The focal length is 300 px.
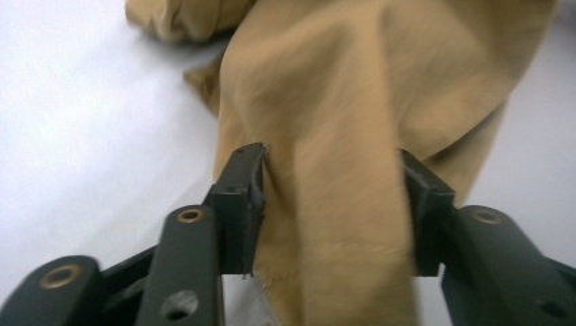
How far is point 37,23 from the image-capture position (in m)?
0.16

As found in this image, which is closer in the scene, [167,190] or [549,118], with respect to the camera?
[167,190]

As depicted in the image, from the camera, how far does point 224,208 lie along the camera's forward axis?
7.4 cm

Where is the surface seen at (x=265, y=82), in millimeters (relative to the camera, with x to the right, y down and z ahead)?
(-8, -31, 111)

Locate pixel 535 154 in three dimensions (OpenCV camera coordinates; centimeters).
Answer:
(11.9, -0.4, 14.0)

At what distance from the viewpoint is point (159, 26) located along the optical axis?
151mm

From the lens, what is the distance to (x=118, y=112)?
0.449 feet

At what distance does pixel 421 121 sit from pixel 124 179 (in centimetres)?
13.0

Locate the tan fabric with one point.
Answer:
[340,224]

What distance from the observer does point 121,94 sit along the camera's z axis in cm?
14.2

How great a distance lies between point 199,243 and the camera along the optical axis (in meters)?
0.06

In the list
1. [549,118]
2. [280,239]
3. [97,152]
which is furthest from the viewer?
[549,118]

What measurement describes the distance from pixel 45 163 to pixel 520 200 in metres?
0.20

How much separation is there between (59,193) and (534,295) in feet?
0.48

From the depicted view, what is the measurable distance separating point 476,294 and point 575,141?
142mm

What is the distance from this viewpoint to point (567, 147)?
0.471 ft

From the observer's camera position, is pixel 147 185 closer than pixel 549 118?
Yes

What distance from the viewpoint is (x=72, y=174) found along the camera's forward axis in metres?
0.12
